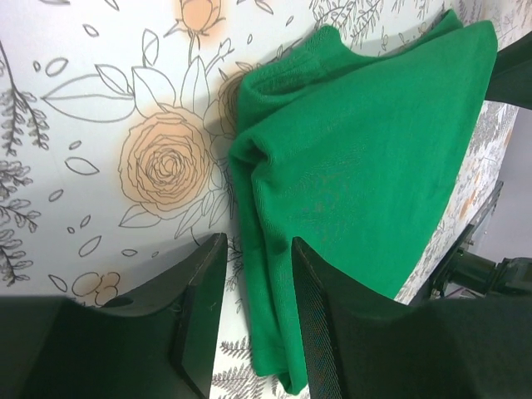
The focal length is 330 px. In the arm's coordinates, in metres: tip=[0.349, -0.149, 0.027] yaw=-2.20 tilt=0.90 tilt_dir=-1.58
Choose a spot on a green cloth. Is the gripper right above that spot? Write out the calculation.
Green cloth: pixel (347, 150)
Spot straight below the gripper: (249, 238)
Error right in the image ≈ 0.062 m
Error up in the image ≈ 0.033 m
Image right, in the arm's axes = (cos(yaw), sin(yaw)) = (cos(-2.20), sin(-2.20)) = (-0.589, -0.808)
Image up, in the arm's axes = (-sin(yaw), cos(yaw)) = (0.808, -0.589)
Move = error right × image right + error up × image up = 0.062 × (-0.589, -0.808) + 0.033 × (0.808, -0.589) = (-0.010, -0.070) m
New position = tip + move = (0.349, -0.149) + (-0.010, -0.070) = (0.339, -0.219) m
Distance to move = √((-0.010)² + (-0.070)²) = 0.071 m
Lined up (within 0.02 m)? 0.071 ≥ 0.02, so no
